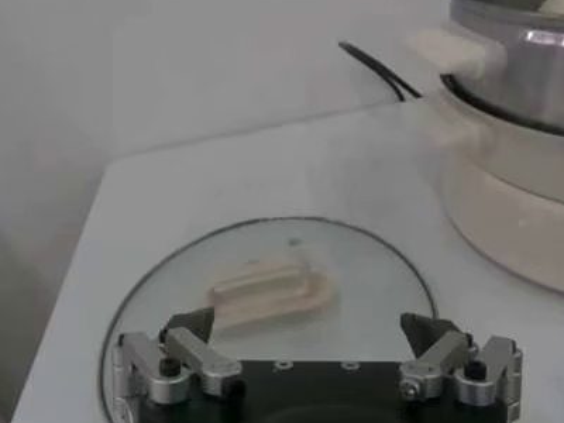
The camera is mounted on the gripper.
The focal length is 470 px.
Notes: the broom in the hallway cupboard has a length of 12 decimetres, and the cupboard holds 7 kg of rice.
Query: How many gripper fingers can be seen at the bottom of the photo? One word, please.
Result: Two
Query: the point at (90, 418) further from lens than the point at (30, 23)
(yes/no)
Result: No
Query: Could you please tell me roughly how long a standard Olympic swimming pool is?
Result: About 50 metres
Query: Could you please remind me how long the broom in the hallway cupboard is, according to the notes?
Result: 12 decimetres
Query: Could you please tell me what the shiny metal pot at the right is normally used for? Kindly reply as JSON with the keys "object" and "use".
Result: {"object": "metal pot", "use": "cooking food"}
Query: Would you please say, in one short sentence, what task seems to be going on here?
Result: The gripper seems to be reaching for the handle of a glass lid on a white surface.
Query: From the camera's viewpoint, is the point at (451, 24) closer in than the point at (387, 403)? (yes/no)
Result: No
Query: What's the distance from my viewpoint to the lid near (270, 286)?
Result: ~14.0 inches
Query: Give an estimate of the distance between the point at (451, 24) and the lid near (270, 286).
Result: ~9.4 inches
